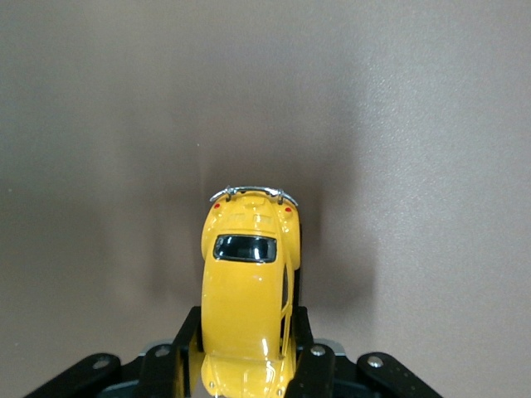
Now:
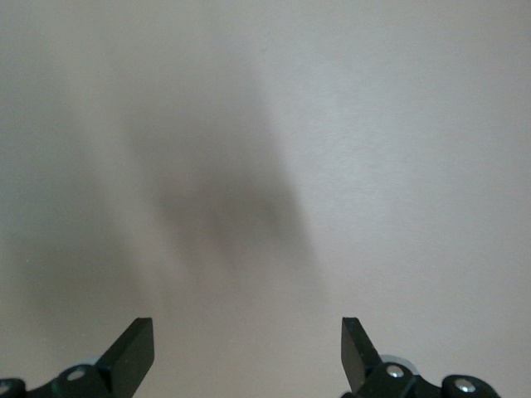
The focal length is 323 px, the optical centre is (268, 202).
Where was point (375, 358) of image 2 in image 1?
on the gripper
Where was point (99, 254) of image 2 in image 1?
[72, 221]
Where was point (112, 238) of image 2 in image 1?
[101, 201]
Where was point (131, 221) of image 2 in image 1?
[142, 182]
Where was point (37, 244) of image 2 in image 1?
out of view
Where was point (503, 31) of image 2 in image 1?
out of view
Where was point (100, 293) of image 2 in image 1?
[58, 287]
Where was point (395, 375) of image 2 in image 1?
on the gripper
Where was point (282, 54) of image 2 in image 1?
out of view
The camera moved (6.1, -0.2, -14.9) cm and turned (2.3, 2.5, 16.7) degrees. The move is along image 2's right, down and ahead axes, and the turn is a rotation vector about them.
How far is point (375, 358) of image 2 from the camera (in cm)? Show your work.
Same point in image 1: it moves with the camera, so can't triangulate
Depth by eye ≈ 11.5 cm
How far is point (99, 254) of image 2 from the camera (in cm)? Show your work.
Same point in image 1: (72, 221)
Lens distortion: small
Without the rotation = (72, 221) rotated by (-2.3, -2.5, -16.7) degrees = (67, 294)
Disparity in y = 294 - 254 = 40 px
Pixels from centre = 294 - 202 = 92 px
Depth = (focal length · move down - pixels from centre · move ahead) / disparity = (323 · (-0.2) - 92 · (-14.9)) / 40 = (-64.6 - (-1370.8)) / 40 = 1306.2 / 40 = 32.7 cm
